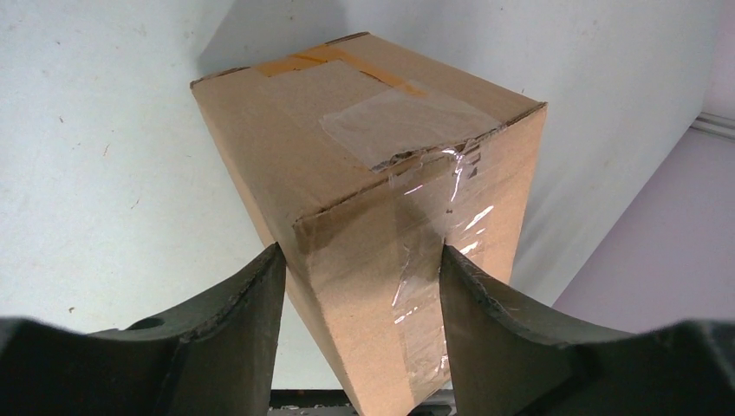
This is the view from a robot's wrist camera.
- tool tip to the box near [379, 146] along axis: 1.2 cm
